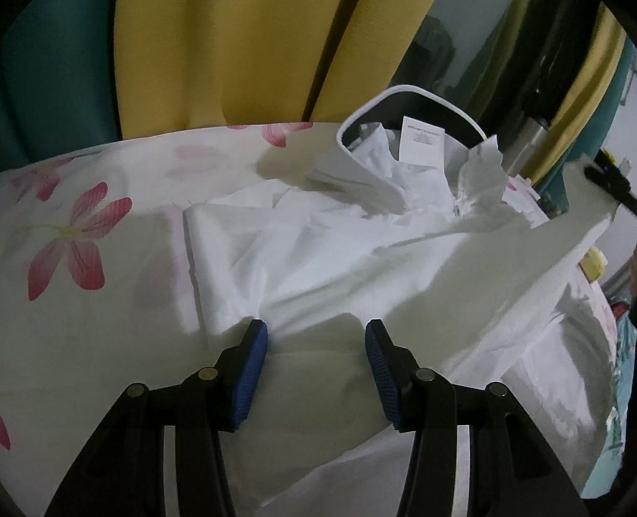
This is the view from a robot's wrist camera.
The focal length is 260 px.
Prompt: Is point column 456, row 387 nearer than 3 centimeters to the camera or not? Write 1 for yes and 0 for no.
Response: 0

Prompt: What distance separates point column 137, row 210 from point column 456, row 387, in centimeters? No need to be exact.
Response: about 20 centimeters

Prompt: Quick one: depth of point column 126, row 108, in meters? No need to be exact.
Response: about 0.16 meters

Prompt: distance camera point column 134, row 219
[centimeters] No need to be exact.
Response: about 14 centimeters

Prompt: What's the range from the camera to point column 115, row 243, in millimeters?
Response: about 123 millimeters

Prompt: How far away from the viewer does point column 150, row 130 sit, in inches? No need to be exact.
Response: about 8 inches

